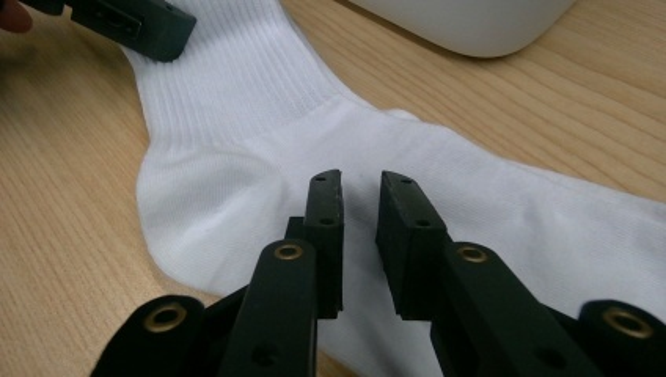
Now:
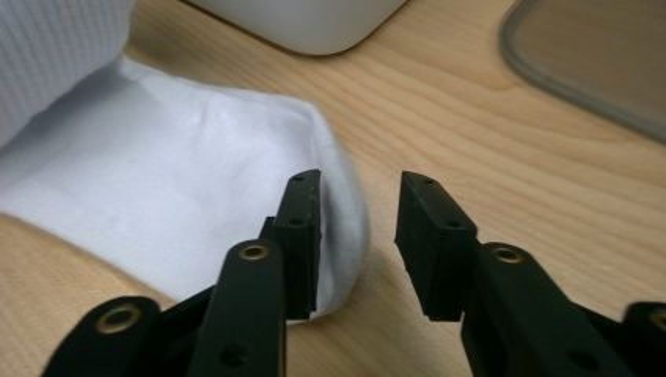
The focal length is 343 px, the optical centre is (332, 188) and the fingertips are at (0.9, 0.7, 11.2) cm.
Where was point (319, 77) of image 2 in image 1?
[479, 83]
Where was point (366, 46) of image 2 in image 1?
[530, 50]
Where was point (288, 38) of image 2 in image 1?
[441, 36]
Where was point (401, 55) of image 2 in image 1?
[574, 64]
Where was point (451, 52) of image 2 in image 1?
[636, 63]
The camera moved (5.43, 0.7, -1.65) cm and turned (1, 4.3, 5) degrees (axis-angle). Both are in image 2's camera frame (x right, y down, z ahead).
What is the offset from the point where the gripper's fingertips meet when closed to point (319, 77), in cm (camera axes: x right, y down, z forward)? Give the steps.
Match in image 1: (479, 83)
Lens distortion: small
With the camera's turn undone = (479, 83) rotated by (-1, -4.3, -5) degrees = (440, 81)
Shift in x = 440 − 319 = 121 px
Pixels from centre = 440 − 332 = 108 px
Depth = (focal length × move right − pixels from centre × move ahead) / shift = (343 × 5.43 − 108 × (-1.65)) / 121 = (1862.49 − (-178.2)) / 121 = 2040.69 / 121 = 16.9 cm
Right of the camera = (x − centre x) × depth / focal length = (319 − 332) × 16.9 / 343 = -0.6 cm
Down from the camera = (y − centre y) × depth / focal length = (77 − 188) × 16.9 / 343 = -5.5 cm
From the fingertips = (right, down, depth) − fingertips = (-0.6, -5.5, 16.9) − (0.9, 0.7, 11.2) = (-1.5, -6.2, 5.7) cm
If I closed now, would that point be between the fingertips? no
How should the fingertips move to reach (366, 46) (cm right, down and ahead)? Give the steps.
Match in image 1: (530, 50)
Lens distortion: small
With the camera's turn undone = (530, 50) rotated by (-1, -4.3, -5) degrees = (484, 47)
Shift in x = 484 − 366 = 118 px
Pixels from centre = 484 − 332 = 152 px
Depth = (focal length × move right − pixels from centre × move ahead) / shift = (343 × 5.43 − 152 × (-1.65)) / 118 = (1862.49 − (-250.8)) / 118 = 2113.29 / 118 = 17.9 cm
Right of the camera = (x − centre x) × depth / focal length = (366 − 332) × 17.9 / 343 = 1.8 cm
Down from the camera = (y − centre y) × depth / focal length = (46 − 188) × 17.9 / 343 = -7.4 cm
From the fingertips = (right, down, depth) − fingertips = (1.8, -7.4, 17.9) − (0.9, 0.7, 11.2) = (0.9, -8.1, 6.7) cm
If I closed now, would that point be between the fingertips? no
